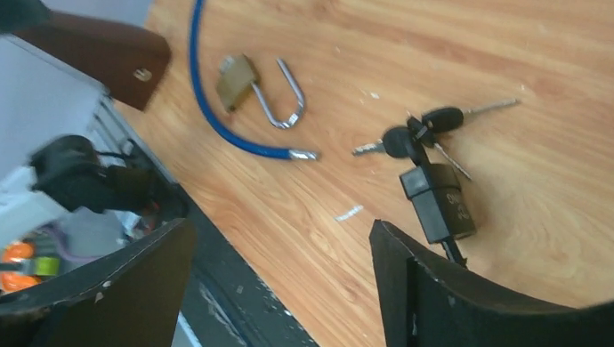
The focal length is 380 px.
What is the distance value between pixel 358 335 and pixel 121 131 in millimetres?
551

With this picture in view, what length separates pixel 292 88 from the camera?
1.312 feet

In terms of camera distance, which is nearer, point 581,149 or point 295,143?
point 581,149

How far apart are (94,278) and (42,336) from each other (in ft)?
0.075

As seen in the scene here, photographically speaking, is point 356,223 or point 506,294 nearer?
point 506,294

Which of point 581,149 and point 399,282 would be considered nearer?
point 399,282

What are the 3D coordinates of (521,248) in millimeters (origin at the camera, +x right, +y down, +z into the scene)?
(137, 48, 247)

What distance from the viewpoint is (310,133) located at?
1.243 ft

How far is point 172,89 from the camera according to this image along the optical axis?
1.870 ft

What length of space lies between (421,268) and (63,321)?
78 mm

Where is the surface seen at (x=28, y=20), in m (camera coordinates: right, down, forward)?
(-0.212, -0.116, 0.282)

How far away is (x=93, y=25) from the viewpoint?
1.716 ft

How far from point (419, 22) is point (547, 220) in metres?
0.183

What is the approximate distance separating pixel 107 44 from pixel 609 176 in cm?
57.3

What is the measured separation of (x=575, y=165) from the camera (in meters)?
0.237

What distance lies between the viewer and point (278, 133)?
409 millimetres

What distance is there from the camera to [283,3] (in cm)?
43.8

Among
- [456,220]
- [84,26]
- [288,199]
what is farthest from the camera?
[84,26]

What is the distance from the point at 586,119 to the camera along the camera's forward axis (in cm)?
23.8

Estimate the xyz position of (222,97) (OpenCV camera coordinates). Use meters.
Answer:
(-0.103, -0.092, 0.460)

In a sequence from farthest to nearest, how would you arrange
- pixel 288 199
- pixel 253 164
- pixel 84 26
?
1. pixel 84 26
2. pixel 253 164
3. pixel 288 199

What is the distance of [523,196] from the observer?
0.252m

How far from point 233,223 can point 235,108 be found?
137 mm
